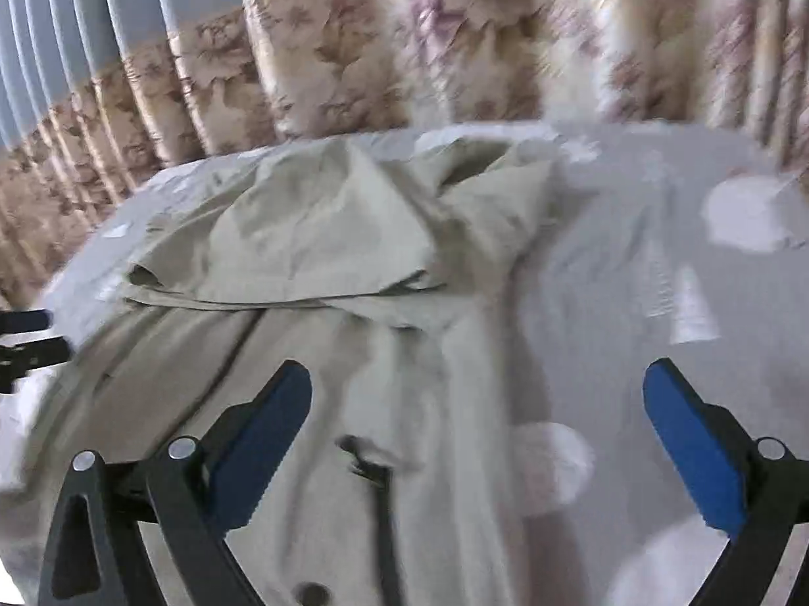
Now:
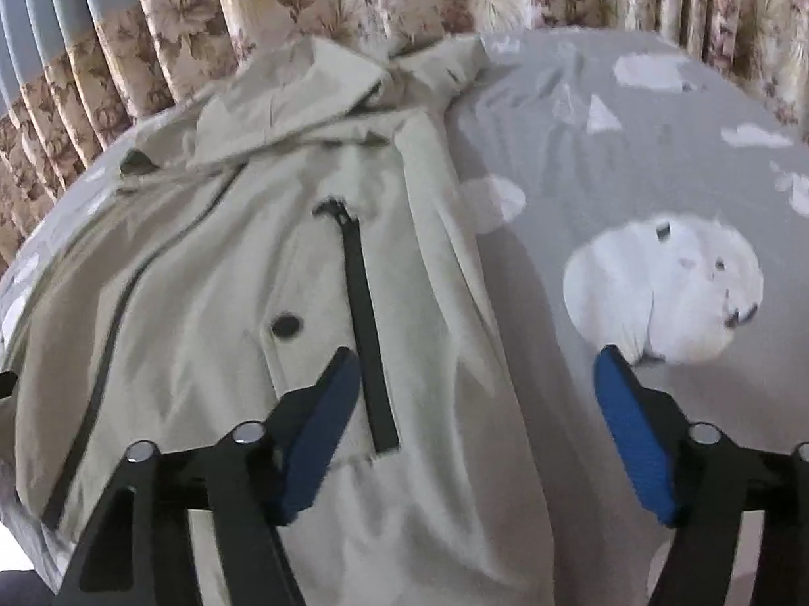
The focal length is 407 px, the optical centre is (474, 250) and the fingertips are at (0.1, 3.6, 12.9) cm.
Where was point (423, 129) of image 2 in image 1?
[476, 344]
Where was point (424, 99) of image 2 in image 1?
[481, 277]
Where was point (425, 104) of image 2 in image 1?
[482, 288]
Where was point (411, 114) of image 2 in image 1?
[463, 309]
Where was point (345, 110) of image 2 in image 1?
[380, 289]
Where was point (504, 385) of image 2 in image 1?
out of view
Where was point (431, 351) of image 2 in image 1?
out of view
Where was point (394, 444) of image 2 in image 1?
out of view
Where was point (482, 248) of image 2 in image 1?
[532, 542]
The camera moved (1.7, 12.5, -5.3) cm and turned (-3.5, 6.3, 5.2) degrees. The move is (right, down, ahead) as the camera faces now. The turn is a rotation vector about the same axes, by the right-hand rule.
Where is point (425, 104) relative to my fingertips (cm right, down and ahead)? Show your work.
Same point in image 1: (482, 288)
Lens distortion: small
With the camera's turn undone = (482, 288) rotated by (3.5, -6.3, -5.2) degrees = (440, 264)
Shift in y = 264 - 104 = 160 px
Pixels from centre = 264 - 250 = 14 px
Depth = (focal length · move down - pixels from centre · move ahead) / shift = (407 · 12.5 - 14 · (-5.3)) / 160 = (5087.5 - (-74.2)) / 160 = 5161.7 / 160 = 32.3 cm
Right of the camera ≈ -4.1 cm
Down from the camera ≈ -12.2 cm
From the fingertips = (right, down, depth) - fingertips = (-4.1, -12.2, 32.3) - (0.1, 3.6, 12.9) = (-4.2, -15.8, 19.4) cm
Is that point where the fingertips would close? no
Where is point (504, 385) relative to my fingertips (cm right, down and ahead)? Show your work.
Same point in image 1: out of view, so can't triangulate
Depth ≈ 14.0 cm
Right of the camera ≈ 1.1 cm
Down from the camera ≈ 4.8 cm
From the fingertips = (right, down, depth) - fingertips = (1.1, 4.8, 14.0) - (0.1, 3.6, 12.9) = (1.0, 1.2, 1.1) cm
Is that point where the fingertips would close? maybe
